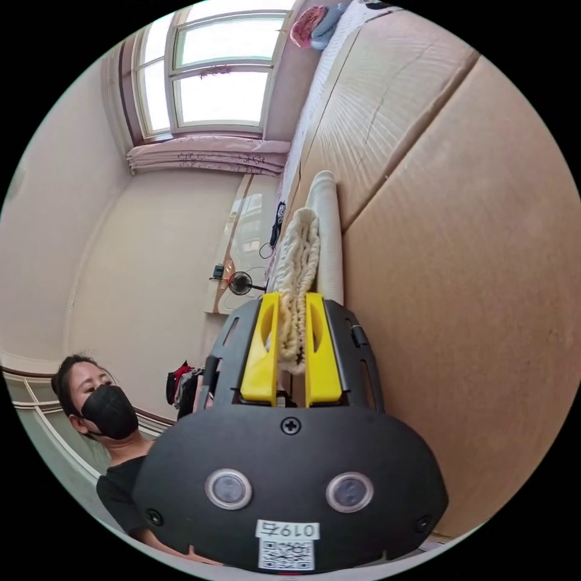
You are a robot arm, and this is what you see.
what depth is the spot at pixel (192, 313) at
roughly 7.7 ft
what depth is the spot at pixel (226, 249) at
roughly 8.4 ft
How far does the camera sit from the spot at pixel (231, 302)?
roughly 7.4 ft
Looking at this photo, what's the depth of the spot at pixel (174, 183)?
roughly 9.0 ft
